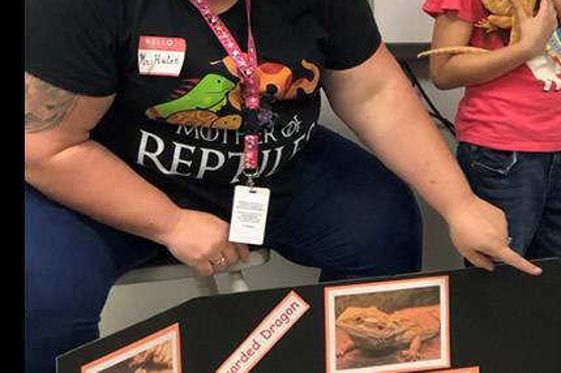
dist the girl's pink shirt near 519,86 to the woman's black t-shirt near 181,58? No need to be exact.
0.6m.
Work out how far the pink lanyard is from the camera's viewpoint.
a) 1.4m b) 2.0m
b
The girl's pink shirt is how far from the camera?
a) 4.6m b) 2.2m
b
